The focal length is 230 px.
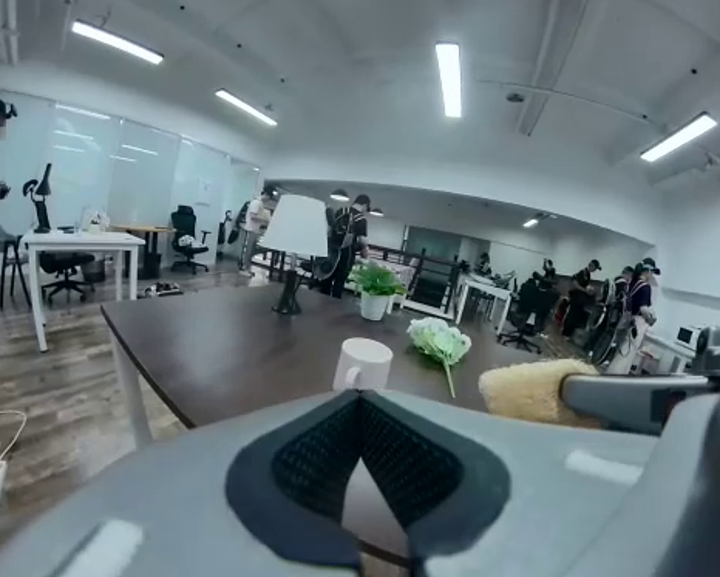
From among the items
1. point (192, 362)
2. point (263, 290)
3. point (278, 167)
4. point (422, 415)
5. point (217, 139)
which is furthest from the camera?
point (278, 167)

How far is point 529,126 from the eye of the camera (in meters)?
2.535

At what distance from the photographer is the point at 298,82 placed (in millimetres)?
3050

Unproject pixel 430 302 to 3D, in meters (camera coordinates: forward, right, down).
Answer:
(4.230, 1.299, 0.264)

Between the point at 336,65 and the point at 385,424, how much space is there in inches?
164.42

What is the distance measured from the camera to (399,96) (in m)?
3.004

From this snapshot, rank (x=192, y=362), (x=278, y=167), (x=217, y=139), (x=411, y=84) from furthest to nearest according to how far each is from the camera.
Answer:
(x=278, y=167), (x=217, y=139), (x=411, y=84), (x=192, y=362)

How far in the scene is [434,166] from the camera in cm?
333.9

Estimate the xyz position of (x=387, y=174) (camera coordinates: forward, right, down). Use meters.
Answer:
(3.654, 0.463, -1.923)

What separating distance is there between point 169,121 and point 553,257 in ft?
23.803

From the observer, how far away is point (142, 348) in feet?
1.071

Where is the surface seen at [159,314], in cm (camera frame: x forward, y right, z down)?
(46.6, -48.9, 7.0)

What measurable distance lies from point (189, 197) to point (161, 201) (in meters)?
0.527

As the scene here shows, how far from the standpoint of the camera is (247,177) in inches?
174.07

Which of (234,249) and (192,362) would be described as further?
(234,249)

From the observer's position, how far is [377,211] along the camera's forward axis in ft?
15.533

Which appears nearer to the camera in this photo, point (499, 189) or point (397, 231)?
point (499, 189)

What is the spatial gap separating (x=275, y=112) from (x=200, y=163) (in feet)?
5.908

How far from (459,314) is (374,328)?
3.158 m

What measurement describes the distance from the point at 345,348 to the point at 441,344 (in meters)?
0.317

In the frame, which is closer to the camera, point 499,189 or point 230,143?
point 499,189

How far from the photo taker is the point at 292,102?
3672 mm

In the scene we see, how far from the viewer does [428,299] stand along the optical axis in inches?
166.87
